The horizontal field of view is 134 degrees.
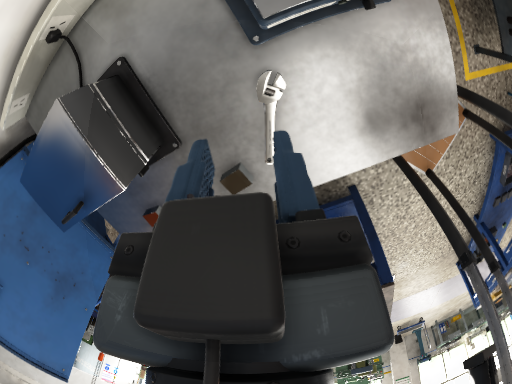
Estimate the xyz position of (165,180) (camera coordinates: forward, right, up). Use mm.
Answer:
(549, -241, 31)

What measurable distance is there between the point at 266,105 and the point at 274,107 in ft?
0.053

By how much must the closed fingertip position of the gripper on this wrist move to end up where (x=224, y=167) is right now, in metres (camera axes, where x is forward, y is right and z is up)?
(0.359, -0.065, 0.029)

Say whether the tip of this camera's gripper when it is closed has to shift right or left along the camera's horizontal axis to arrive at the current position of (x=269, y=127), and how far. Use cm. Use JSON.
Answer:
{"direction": "right", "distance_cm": 3.8}

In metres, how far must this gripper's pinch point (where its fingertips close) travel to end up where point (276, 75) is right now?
0.284

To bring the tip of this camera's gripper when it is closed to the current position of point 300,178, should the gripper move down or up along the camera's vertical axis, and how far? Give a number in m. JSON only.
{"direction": "down", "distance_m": 0.023}

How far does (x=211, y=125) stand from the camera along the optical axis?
44.9 cm

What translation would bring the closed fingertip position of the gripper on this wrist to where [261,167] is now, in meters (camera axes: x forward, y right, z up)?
(0.352, 0.023, 0.027)

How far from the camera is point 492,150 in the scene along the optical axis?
43.97 inches

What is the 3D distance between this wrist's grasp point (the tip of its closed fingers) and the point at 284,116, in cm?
30.7

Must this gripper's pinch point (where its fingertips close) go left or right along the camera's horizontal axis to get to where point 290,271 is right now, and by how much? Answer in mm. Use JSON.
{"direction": "right", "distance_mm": 20}

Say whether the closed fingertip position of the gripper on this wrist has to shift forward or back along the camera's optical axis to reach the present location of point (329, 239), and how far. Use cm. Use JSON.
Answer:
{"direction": "back", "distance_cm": 8.7}

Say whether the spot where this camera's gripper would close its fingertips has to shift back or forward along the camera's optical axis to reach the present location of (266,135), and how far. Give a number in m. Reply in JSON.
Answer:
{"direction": "forward", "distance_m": 0.292}

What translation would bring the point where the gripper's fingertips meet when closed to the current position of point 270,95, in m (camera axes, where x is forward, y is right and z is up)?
(0.238, 0.038, 0.156)

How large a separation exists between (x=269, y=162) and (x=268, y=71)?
0.661 feet

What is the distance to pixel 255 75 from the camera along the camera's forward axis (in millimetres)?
379

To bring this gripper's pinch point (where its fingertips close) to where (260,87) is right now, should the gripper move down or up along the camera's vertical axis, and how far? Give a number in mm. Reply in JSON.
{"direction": "up", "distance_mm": 167}

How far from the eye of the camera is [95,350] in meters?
9.840

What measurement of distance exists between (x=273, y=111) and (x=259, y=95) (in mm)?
43

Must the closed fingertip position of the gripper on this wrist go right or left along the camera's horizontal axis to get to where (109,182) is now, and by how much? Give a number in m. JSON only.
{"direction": "left", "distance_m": 0.238}
